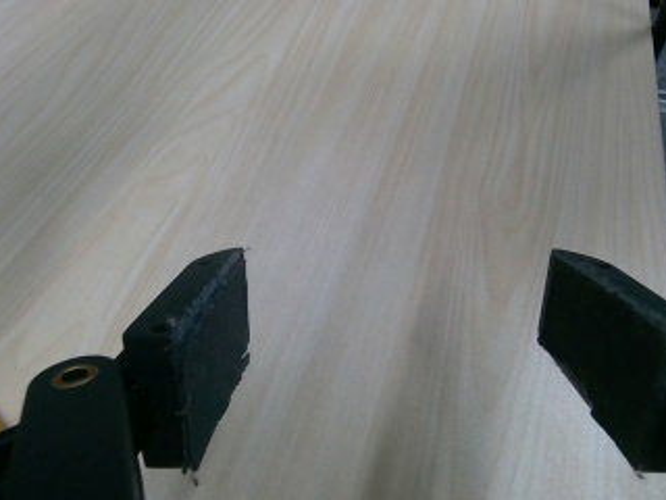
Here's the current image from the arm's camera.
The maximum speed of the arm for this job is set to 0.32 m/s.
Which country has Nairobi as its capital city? Nairobi is the capital city of Kenya.
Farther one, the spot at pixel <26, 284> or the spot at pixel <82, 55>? The spot at pixel <82, 55> is the farther one.
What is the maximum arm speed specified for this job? 0.32 m/s
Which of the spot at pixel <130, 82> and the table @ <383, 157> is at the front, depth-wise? The table @ <383, 157> is nearer.
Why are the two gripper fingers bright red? The gripper fingers are not bright red; they are black.
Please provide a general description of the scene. The view looks down on a pale surface with a wood-grain pattern. Two dark gripper fingers extend into the frame from the left and right, with an open gap between them. No object is held between the fingers.
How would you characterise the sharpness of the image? Slightly soft and grainy.
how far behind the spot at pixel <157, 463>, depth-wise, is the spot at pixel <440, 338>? By about 103 millimetres.
